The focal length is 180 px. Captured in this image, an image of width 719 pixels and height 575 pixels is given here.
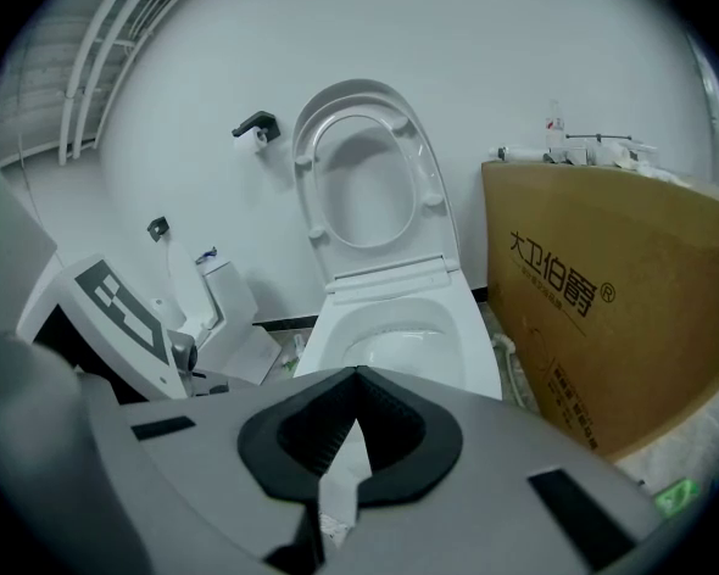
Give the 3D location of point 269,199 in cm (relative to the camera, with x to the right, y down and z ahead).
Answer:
(-42.2, -41.3, 75.9)

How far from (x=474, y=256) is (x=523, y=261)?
32.5 cm

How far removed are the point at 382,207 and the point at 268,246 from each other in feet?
2.286

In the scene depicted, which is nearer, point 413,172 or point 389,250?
point 413,172

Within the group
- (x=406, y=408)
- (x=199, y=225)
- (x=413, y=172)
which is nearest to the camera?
(x=406, y=408)

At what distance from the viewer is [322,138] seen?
416 mm

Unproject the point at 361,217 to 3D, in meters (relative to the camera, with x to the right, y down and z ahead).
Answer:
(0.005, -0.191, 0.480)

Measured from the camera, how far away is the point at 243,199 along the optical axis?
0.775 m

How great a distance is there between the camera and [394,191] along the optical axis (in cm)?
44.0

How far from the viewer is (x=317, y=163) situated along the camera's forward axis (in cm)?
44.7

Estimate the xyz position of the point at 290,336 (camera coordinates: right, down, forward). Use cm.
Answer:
(-45.4, 33.0, 116.1)

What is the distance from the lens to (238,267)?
1011mm

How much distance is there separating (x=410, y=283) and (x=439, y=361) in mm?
209

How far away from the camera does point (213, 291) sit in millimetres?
700

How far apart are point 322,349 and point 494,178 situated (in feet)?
2.415

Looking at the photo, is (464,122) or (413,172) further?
(464,122)

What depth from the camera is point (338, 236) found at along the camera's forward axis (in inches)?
17.96

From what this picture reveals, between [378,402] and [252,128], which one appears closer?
[378,402]

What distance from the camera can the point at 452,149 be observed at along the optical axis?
1.768 feet

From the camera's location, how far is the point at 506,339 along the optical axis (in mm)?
598

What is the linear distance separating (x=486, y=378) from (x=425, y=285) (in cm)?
24.9

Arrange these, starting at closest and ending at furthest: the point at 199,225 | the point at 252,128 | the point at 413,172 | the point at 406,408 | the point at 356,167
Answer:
1. the point at 406,408
2. the point at 413,172
3. the point at 356,167
4. the point at 252,128
5. the point at 199,225

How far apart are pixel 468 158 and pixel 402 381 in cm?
80.3
